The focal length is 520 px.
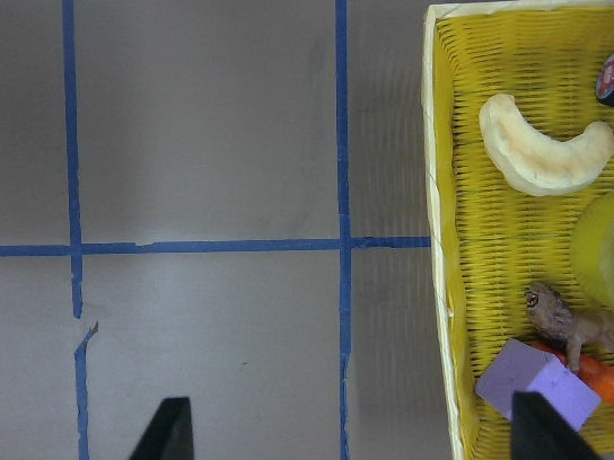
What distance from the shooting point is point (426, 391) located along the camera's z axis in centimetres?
48.0

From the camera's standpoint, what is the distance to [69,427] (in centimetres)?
49.1

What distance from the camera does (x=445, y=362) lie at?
1.329ft

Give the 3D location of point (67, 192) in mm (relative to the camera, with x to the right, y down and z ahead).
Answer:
(-216, -34, 473)

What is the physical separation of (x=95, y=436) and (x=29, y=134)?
28.4 cm

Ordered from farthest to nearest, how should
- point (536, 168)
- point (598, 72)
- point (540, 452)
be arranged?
point (598, 72)
point (536, 168)
point (540, 452)

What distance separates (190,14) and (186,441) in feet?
1.34

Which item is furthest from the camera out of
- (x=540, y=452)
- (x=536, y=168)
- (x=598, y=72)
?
(x=598, y=72)

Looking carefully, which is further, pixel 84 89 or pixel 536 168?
pixel 84 89

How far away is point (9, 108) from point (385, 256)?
36.3 cm

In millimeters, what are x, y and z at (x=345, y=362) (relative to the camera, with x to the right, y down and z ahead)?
(35, 120, 479)

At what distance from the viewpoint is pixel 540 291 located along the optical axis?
445 mm

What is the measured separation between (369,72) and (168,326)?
29.1 cm

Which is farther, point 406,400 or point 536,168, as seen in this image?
point 406,400

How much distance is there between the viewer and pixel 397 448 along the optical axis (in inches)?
19.07

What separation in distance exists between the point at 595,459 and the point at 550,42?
399 mm

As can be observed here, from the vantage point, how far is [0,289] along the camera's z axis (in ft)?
1.58

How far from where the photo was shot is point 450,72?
43.1cm

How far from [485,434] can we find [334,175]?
0.850 ft

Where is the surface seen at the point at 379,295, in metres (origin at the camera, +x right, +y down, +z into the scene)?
(0.066, 0.059, 0.474)

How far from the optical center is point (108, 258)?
1.564 feet

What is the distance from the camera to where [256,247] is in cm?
47.3
